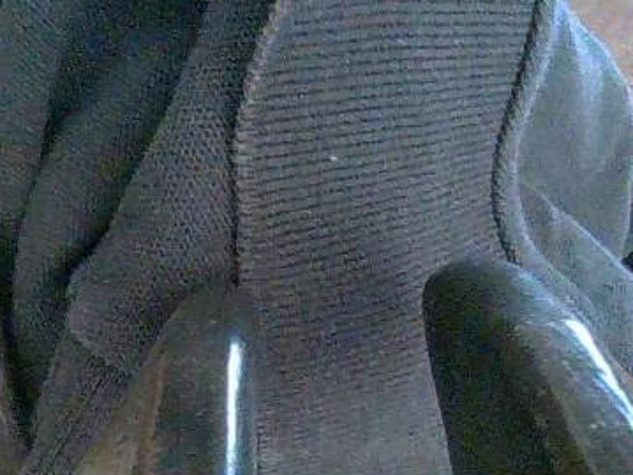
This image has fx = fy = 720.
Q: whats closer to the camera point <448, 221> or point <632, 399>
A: The closer one is point <632, 399>.
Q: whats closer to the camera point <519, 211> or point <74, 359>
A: The closer one is point <74, 359>.
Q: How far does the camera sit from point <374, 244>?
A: Around 0.116 m.
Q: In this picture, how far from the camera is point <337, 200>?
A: It's about 0.111 m away.
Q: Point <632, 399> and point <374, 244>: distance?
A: That's roughly 0.054 m.
